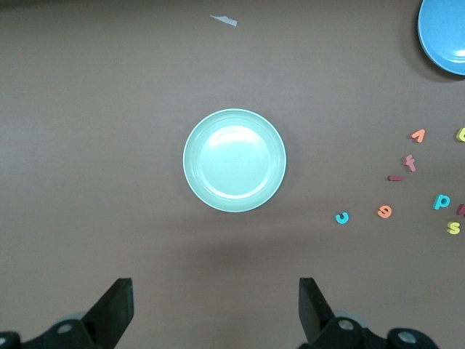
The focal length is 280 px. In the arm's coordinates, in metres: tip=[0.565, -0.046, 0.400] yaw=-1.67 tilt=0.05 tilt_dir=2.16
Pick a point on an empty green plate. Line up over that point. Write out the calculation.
Empty green plate: at (233, 160)
Spot straight below the gripper: (237, 185)
Offset right in the picture ≈ -0.006 m
Offset up in the picture ≈ 0.050 m
Picture right, in the arm's axes = (cos(yaw), sin(yaw)) = (cos(-1.67), sin(-1.67)) = (-0.099, -0.995)
Picture up, in the arm's axes = (-sin(yaw), cos(yaw)) = (0.995, -0.099)
Move = offset right × picture right + offset up × picture up = -0.006 × (-0.099, -0.995) + 0.050 × (0.995, -0.099) = (0.050, 0.001) m
Target = tip + move = (0.565, -0.046) + (0.050, 0.001) = (0.615, -0.045) m
Length of the move = √(0.050² + 0.001²) = 0.050 m
Lined up to begin with (within 0.02 m)? 0.050 ≥ 0.02, so no
